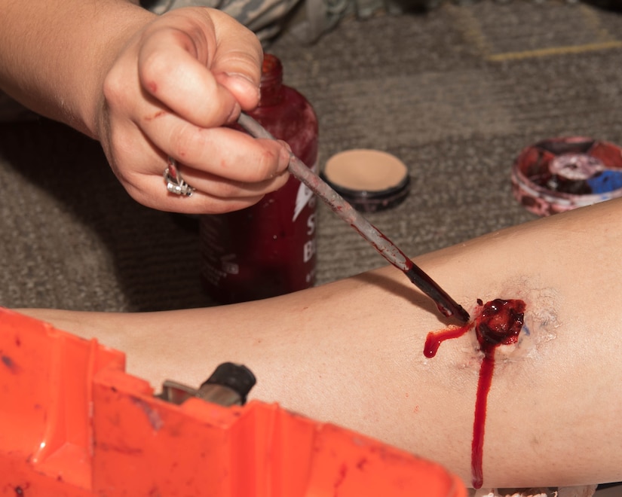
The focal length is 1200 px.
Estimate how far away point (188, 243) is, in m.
0.841
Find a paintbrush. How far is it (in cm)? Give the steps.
Location: (364, 228)
Edges: (240, 115), (466, 321)
Span in the image = sqrt((466 - 240)**2 + (321 - 115)**2) = 306 px
True span ~ 13.5 cm
Depth = focal length * true span / span in the image = 1200 * 13.5 / 306 = 52.9 cm
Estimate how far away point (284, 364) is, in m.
0.588
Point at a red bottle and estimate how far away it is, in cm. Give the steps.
Location: (274, 219)
Edges: (245, 300), (279, 61)
Span in the image = sqrt((279 - 245)**2 + (300 - 61)**2) = 241 px
True span ~ 14.6 cm
Depth = focal length * true span / span in the image = 1200 * 14.6 / 241 = 72.7 cm
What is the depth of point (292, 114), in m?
0.697
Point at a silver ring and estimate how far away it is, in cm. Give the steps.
Location: (176, 180)
Edges: (168, 158), (185, 196)
Span in the image = sqrt((185 - 168)**2 + (196 - 158)**2) = 42 px
True span ~ 1.8 cm
Depth = focal length * true span / span in the image = 1200 * 1.8 / 42 = 51.4 cm
